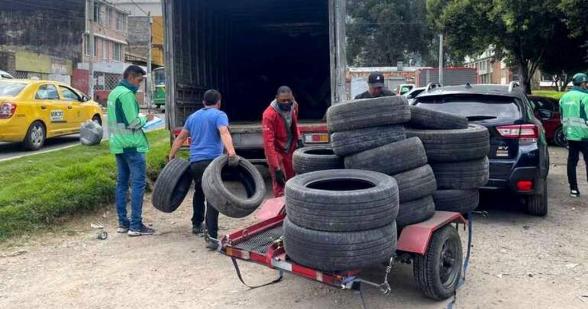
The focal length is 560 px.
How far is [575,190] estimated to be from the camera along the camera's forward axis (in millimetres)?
8320

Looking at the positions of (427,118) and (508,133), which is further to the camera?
(508,133)

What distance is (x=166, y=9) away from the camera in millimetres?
8461

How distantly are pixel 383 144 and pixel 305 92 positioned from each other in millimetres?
8500

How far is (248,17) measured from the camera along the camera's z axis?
40.8ft

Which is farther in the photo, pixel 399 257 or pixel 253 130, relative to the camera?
pixel 253 130

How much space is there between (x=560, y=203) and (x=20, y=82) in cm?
1059

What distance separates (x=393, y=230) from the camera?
383cm

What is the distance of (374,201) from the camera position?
364cm

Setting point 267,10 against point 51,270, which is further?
point 267,10

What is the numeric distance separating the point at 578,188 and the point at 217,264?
6.15 metres

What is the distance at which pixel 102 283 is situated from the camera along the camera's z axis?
4836 mm

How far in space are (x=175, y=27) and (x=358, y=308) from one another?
6.05m

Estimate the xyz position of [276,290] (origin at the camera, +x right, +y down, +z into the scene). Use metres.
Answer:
(-0.15, 1.12, 4.64)

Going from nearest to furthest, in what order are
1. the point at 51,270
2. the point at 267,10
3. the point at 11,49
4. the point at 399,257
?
the point at 399,257 → the point at 51,270 → the point at 267,10 → the point at 11,49

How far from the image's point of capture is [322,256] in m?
3.65

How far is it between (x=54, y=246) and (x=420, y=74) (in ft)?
98.8

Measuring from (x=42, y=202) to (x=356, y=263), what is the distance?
4.37m

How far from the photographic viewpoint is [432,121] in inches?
193

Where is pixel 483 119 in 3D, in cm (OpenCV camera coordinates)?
(227, -42, 675)

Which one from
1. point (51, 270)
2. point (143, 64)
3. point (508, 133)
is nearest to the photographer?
point (51, 270)

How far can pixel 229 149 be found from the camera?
573cm

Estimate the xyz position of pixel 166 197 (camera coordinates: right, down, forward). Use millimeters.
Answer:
(-1366, 460, 5996)
